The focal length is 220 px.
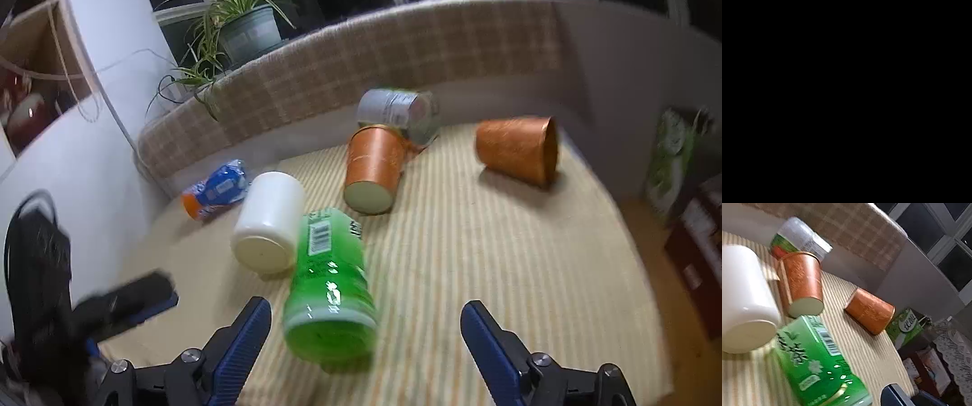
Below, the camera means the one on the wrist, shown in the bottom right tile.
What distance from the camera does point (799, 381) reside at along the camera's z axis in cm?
20.5

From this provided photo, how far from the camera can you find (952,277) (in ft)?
6.458

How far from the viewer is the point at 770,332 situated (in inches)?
7.70

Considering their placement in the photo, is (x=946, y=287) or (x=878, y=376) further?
(x=946, y=287)

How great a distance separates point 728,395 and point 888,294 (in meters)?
0.662

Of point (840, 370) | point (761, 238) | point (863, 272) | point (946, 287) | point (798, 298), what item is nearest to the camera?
point (840, 370)

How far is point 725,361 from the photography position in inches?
7.31

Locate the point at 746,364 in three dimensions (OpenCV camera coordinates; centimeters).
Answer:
(-10.2, 6.2, 20.3)

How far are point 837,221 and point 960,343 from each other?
94.6 cm

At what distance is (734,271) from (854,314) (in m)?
0.277

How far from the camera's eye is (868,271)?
0.635 m

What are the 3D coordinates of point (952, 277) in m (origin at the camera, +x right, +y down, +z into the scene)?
(1.055, -0.273, 1.967)

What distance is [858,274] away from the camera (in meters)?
0.628

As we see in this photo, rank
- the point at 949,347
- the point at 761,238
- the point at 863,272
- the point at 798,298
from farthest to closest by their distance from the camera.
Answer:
the point at 949,347
the point at 863,272
the point at 761,238
the point at 798,298

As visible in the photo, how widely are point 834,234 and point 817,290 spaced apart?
0.757ft

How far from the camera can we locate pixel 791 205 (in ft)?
1.291

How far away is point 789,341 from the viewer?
22.0 centimetres

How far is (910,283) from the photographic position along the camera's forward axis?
0.763 m

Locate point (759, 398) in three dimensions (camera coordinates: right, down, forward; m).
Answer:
(-0.082, 0.092, 0.185)

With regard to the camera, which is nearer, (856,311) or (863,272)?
(856,311)

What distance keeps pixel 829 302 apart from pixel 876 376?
0.166 m

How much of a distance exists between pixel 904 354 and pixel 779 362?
682 mm

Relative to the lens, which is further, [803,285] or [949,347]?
[949,347]
